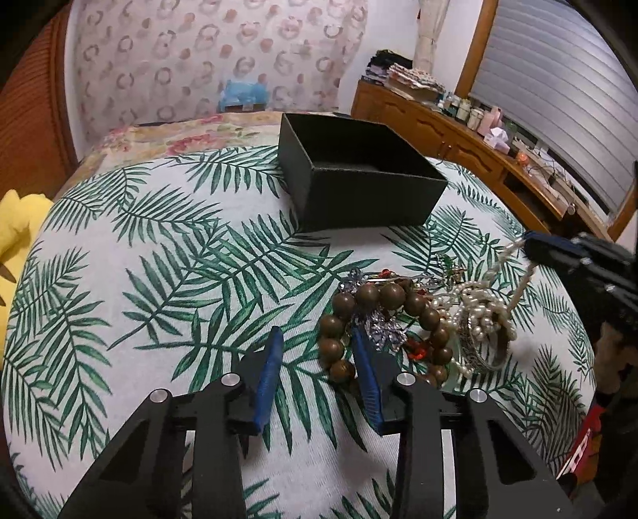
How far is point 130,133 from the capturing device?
0.81m

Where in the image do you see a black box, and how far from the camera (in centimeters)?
[358,175], 15.9 centimeters

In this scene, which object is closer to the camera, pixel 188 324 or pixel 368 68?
pixel 188 324

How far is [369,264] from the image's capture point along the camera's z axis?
0.606 ft

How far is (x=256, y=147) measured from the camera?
26.8 cm

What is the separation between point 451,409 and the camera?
0.06 metres

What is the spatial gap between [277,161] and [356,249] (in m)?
0.14

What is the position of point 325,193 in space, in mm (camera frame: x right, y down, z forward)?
(5, -55, 166)

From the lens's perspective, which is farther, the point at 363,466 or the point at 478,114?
the point at 478,114

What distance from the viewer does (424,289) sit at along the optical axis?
18.0 cm

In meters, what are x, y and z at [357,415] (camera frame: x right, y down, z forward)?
(0.021, 0.079, 0.117)

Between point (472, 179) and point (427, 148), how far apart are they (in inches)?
47.25

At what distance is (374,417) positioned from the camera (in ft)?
0.22

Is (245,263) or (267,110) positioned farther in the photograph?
(267,110)

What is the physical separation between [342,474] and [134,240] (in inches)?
8.50

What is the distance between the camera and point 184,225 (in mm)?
174

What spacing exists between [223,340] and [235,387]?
6.3 centimetres

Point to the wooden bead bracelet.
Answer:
(339, 330)

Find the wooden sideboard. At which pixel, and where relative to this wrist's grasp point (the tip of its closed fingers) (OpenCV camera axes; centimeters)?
[449, 131], offset (77.2, -85.7, 99.0)

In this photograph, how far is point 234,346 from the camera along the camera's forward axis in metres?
0.13
